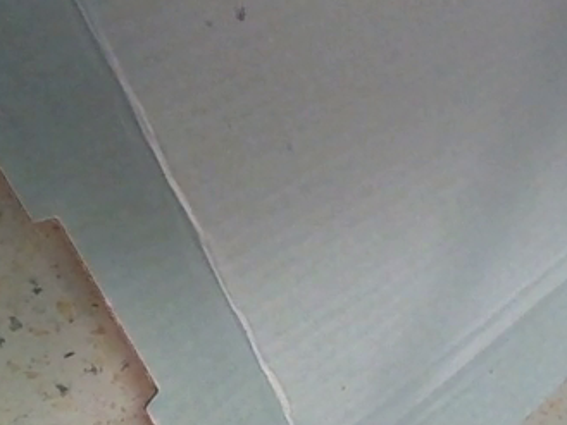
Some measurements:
Query: If you stretched a string from the surface at column 2, row 119 straight to the surface at column 12, row 90, how long would it be? Reply in plain English.
Result: The surface at column 2, row 119 and the surface at column 12, row 90 are 0.5cm apart.
Query: If you stretched a string from the surface at column 42, row 78 straight to the surface at column 502, row 2, how long would it be? Reply in plain English.
Result: The surface at column 42, row 78 and the surface at column 502, row 2 are 11.5cm apart.
Query: If you stretched a string from the surface at column 555, row 205 straight to the surface at column 266, row 381, how long would it be? Reply in plain English.
Result: The surface at column 555, row 205 and the surface at column 266, row 381 are 10.0cm apart.
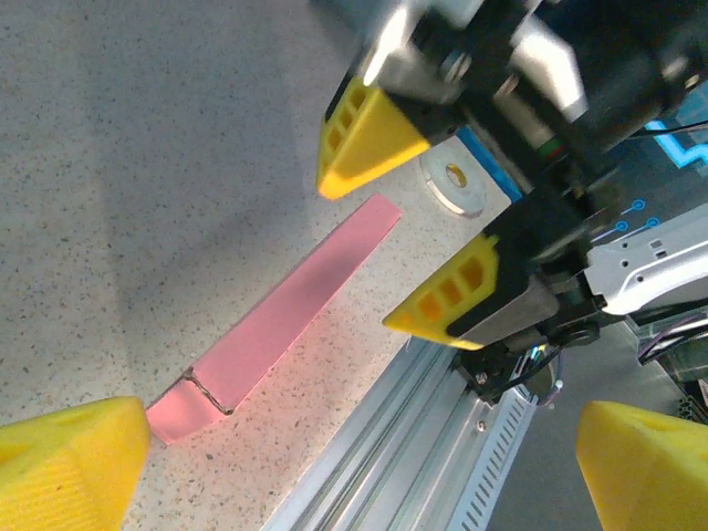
Query: If you stretched a string from the surface at column 654, row 407 straight to the surface at column 176, row 158, how long would it be? Reply in plain English.
Result: The surface at column 654, row 407 and the surface at column 176, row 158 are 77.4cm apart.
Query: If you stretched a string from the surface at column 210, row 185 straight to the surface at column 381, row 143, how long would it be? Reply in plain English.
Result: The surface at column 210, row 185 and the surface at column 381, row 143 are 25.2cm apart.
Query: If you stretched a string from the surface at column 449, row 438 straight to the surface at column 674, row 86, how long would it be? Reply in plain English.
Result: The surface at column 449, row 438 and the surface at column 674, row 86 are 37.2cm apart.
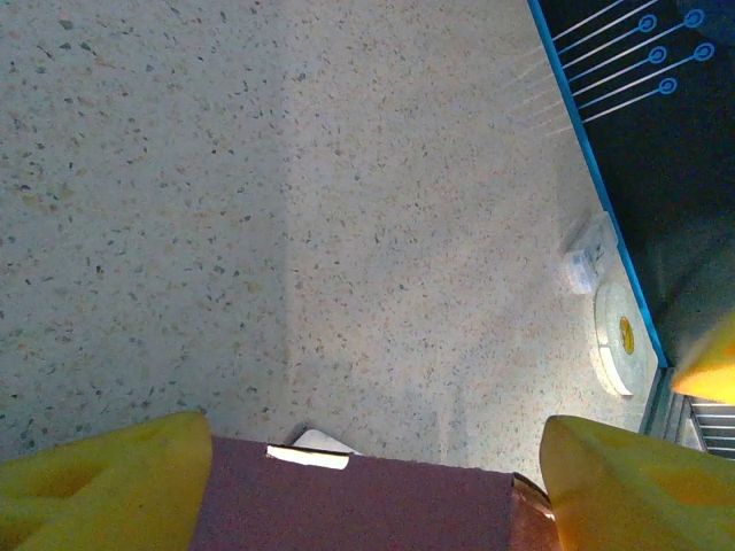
Query: If you stretched a string from the surface at column 285, row 40 straight to the surface at column 404, row 28, how long would it be? Reply in plain English.
Result: The surface at column 285, row 40 and the surface at column 404, row 28 are 12.1cm apart.
Query: If you stretched a string from the surface at column 296, row 397 straight to the surface at column 374, row 142, how long would it be? Reply in plain English.
Result: The surface at column 296, row 397 and the surface at column 374, row 142 are 15.7cm apart.
Query: If you stretched a string from the surface at column 592, row 231 straight to the surface at column 637, row 511, how long would it be? Reply in plain English.
Result: The surface at column 592, row 231 and the surface at column 637, row 511 are 45.1cm apart.
